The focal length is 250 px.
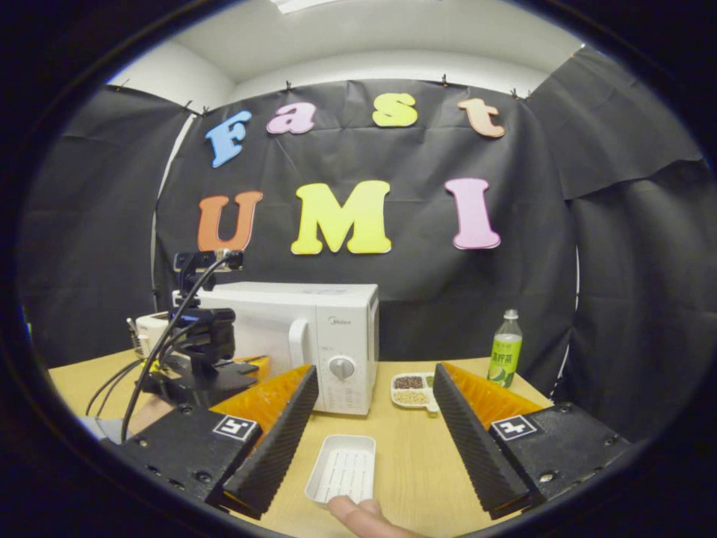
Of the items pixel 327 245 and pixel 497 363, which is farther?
pixel 327 245

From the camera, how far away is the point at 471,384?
0.11m

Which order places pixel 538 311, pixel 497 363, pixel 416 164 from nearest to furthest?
pixel 497 363, pixel 538 311, pixel 416 164

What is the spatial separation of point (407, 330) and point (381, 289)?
0.574 ft

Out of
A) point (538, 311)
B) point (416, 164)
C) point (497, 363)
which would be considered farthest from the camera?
point (416, 164)

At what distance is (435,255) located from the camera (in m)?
0.74

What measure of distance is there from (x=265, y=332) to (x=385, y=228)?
556 millimetres

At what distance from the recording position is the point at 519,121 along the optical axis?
68.0cm

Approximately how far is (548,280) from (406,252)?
21.05 inches

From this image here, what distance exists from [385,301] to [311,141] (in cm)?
76.7

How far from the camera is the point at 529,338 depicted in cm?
65.3

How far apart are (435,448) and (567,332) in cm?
76.8

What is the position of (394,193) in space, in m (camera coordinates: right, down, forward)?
(0.125, -0.298, 0.793)

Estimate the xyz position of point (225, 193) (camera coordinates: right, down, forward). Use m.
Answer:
(-0.544, -0.353, 0.826)

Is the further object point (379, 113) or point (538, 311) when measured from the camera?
point (379, 113)

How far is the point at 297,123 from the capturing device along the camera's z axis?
836mm

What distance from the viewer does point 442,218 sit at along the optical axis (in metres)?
0.75

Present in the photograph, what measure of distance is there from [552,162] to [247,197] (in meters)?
1.25

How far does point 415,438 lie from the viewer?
28.0 cm

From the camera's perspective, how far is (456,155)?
756 mm

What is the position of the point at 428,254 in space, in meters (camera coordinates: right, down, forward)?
(0.225, -0.054, 0.749)

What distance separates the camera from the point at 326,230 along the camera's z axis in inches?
31.95
